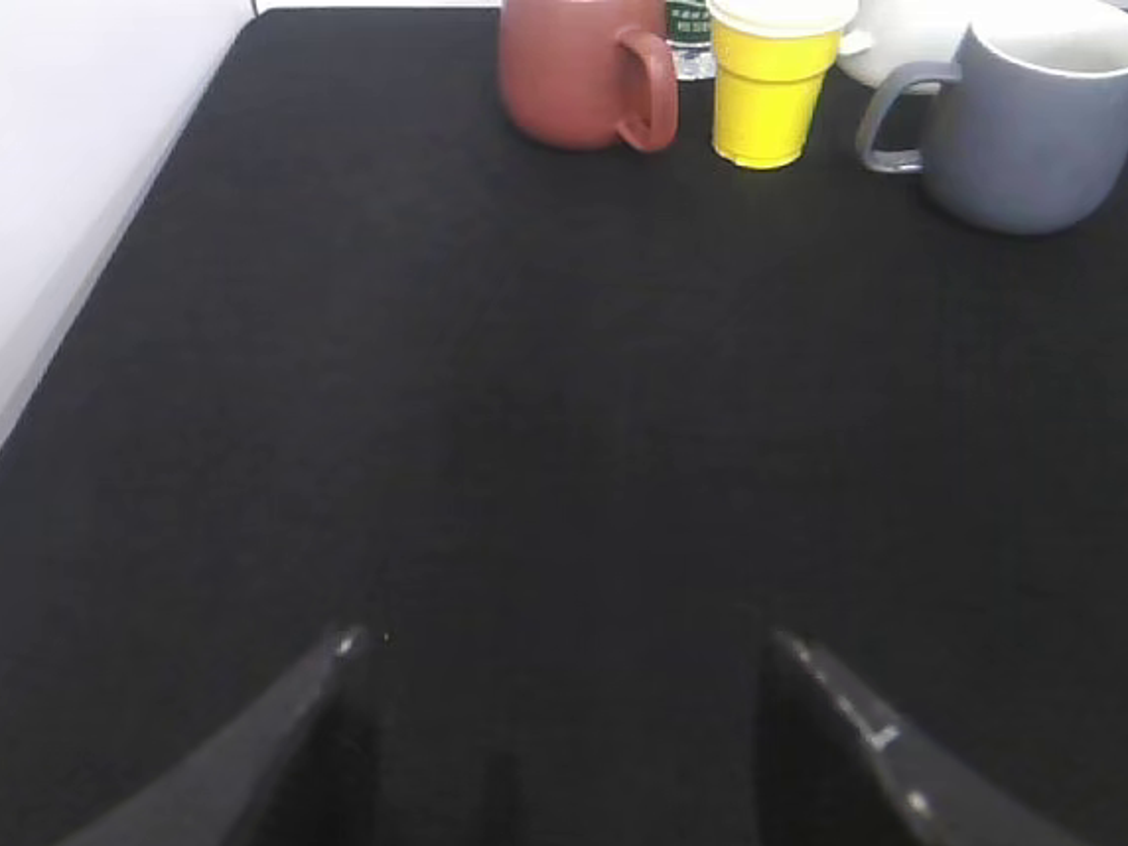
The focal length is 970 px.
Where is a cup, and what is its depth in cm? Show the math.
Location: (1034, 117)
Endpoints: (939, 63), (1124, 155)
Size in pixels = √((1124 - 939)² + (155 - 63)²) = 207 px
Real size ≈ 9.1 cm
Depth = focal length · real size / size in pixels = 970 · 9.1 / 207 = 42.6 cm
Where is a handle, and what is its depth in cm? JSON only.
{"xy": [888, 162], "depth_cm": 48.4}
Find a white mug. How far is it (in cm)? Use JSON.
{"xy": [892, 34], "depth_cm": 54.4}
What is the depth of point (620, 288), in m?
0.45
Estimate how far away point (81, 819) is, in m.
0.29
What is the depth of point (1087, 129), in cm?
42.3
